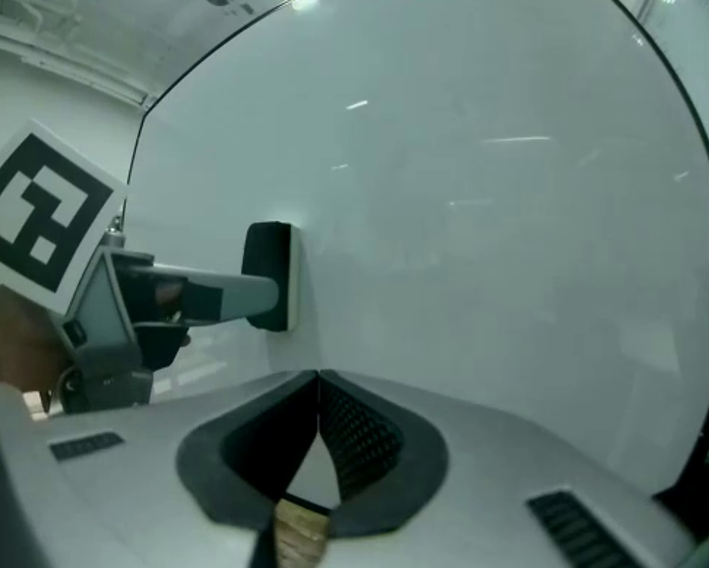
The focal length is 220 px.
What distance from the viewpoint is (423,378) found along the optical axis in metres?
0.19

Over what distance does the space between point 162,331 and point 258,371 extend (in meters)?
0.16

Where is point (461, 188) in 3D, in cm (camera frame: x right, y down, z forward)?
(9.4, -8.0, 17.6)

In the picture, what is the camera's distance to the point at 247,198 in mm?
244

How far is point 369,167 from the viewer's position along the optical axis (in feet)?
0.65

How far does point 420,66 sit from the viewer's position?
0.17 m

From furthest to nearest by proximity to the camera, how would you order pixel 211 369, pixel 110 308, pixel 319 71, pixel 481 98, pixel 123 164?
pixel 123 164 → pixel 211 369 → pixel 319 71 → pixel 481 98 → pixel 110 308

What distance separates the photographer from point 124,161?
3.760 ft

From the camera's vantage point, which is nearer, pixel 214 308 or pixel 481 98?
pixel 214 308

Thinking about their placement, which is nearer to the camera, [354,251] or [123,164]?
[354,251]

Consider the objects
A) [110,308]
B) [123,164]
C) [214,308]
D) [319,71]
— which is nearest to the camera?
[110,308]

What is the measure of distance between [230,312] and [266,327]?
0.307 ft

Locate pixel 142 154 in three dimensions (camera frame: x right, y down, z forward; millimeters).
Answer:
(-550, -339, 358)

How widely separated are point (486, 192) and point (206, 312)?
0.739 feet

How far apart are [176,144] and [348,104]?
1.233ft

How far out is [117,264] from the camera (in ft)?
0.21

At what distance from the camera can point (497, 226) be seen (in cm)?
17.0

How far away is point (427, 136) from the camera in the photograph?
18.0cm

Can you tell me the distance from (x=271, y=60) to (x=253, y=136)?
0.15 metres

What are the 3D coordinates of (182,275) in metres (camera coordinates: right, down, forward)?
(-0.088, -0.002, 0.092)

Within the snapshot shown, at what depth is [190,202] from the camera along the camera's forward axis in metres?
0.28

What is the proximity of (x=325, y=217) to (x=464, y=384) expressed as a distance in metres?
0.20

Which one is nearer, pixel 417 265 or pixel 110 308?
pixel 110 308
